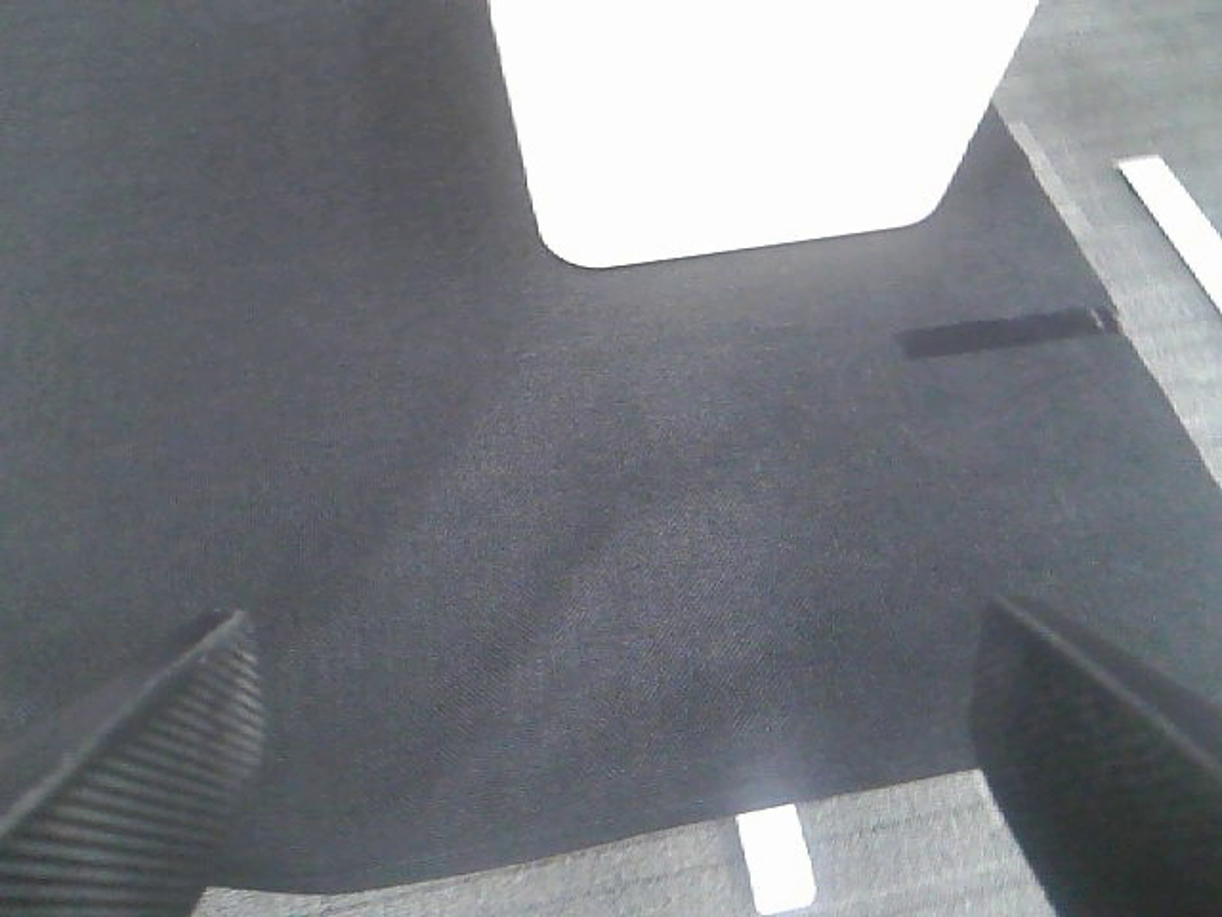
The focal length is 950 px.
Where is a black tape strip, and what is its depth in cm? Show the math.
Pixel: (1007, 331)
Endpoints: (902, 346), (1116, 317)
Span in pixels = sqrt((1116 - 902)^2 + (346 - 317)^2) = 216 px
Actual span: about 10.8 cm
Depth = focal length * actual span / span in pixels = 950 * 10.8 / 216 = 47.5 cm
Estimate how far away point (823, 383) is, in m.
0.455
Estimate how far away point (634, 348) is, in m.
0.467
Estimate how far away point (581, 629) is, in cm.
39.3
